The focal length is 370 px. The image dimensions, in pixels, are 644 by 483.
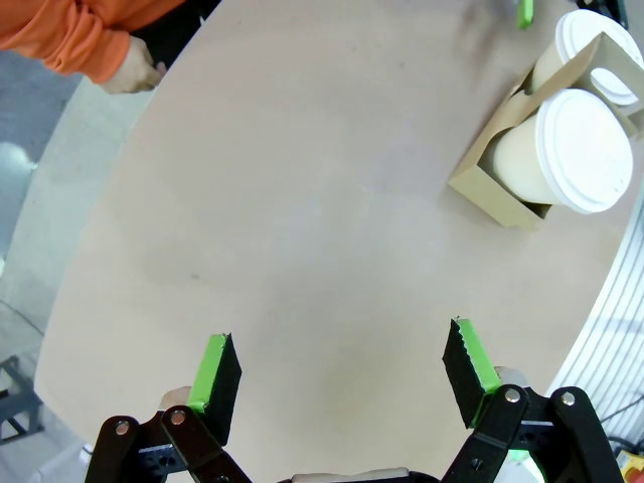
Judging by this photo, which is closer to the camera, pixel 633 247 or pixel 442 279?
pixel 442 279

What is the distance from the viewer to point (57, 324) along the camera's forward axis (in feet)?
1.34

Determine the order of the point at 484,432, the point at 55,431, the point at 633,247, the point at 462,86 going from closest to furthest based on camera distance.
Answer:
the point at 484,432 < the point at 462,86 < the point at 633,247 < the point at 55,431

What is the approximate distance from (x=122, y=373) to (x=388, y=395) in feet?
1.09

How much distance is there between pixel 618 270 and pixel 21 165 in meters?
2.27

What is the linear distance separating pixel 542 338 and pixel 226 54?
511 mm

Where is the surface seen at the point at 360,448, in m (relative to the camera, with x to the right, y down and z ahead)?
(0.046, 0.236, 0.383)

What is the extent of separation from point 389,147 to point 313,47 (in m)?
0.15

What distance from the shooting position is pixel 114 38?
1.274 feet

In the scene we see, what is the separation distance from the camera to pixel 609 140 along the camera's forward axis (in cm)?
15.5

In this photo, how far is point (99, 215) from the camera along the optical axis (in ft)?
1.33

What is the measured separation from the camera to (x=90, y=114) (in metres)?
1.34

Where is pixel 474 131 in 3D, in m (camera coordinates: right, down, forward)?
(0.173, -0.131, 0.375)

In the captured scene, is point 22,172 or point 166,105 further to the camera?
point 22,172

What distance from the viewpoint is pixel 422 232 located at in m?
0.38

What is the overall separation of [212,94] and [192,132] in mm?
52

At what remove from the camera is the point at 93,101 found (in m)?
1.34

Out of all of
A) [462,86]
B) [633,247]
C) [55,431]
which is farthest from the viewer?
[55,431]

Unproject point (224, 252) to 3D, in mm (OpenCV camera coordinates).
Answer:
(-107, 6, 393)

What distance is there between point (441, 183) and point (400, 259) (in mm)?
93

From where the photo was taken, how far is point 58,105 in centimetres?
135.4

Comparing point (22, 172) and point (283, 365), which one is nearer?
point (283, 365)

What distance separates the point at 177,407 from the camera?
0.311ft
